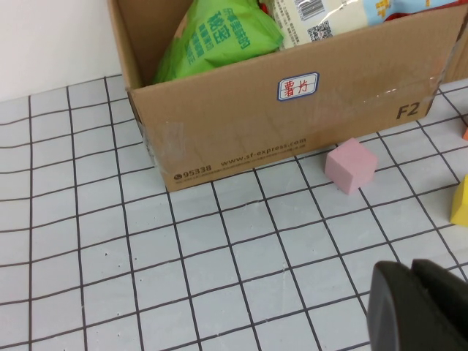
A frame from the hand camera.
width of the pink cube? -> 0.046 m
